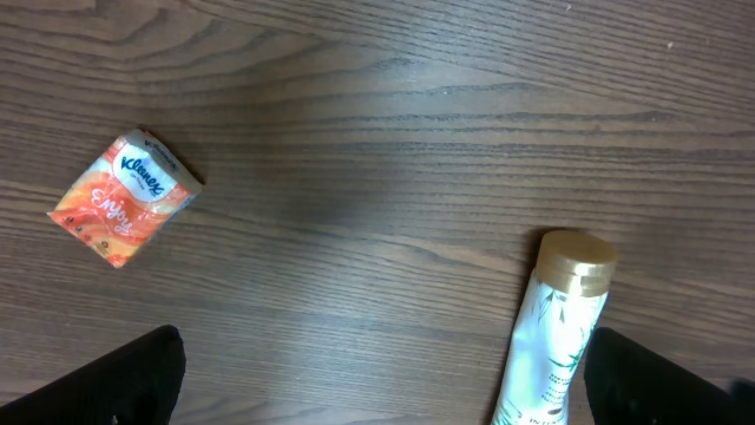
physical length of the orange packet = 7.8cm.
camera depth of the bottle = 25.1cm.
